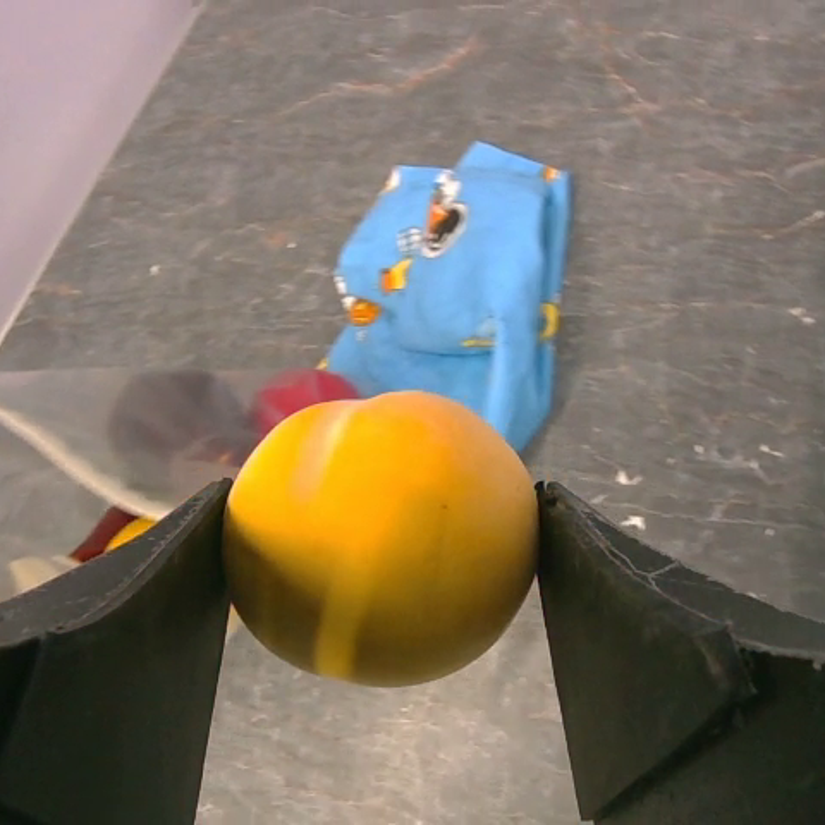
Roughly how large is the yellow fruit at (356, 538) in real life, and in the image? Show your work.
Real span ≈ 5.9 cm
Edges: (226, 538), (537, 538)
Span in the image = 537 - 226 = 311 px
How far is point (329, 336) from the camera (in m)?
0.485
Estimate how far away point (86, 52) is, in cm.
69.3
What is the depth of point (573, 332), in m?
0.408
